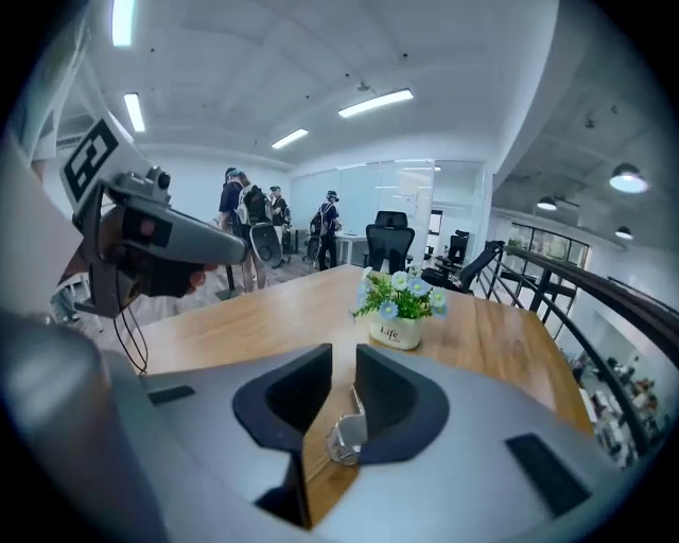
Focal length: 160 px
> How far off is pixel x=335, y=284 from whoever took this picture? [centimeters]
Roughly 65.6 centimeters.
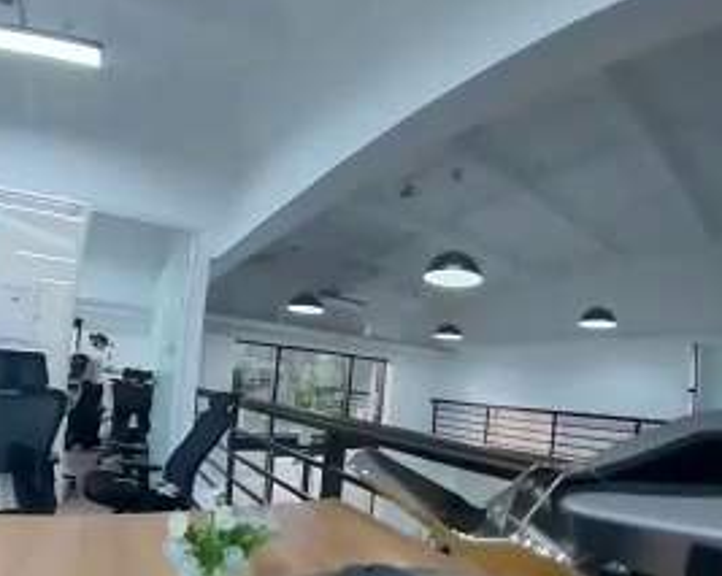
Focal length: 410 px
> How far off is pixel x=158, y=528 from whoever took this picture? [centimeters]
Roughly 74.6 centimeters.
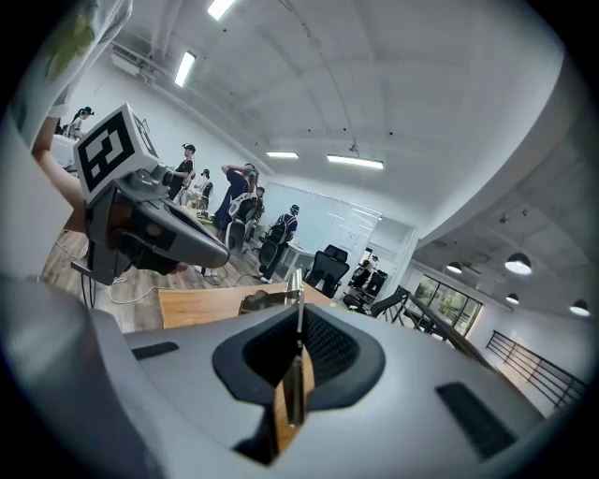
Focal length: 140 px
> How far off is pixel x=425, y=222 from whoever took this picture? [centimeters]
Roughly 249.2 centimeters.
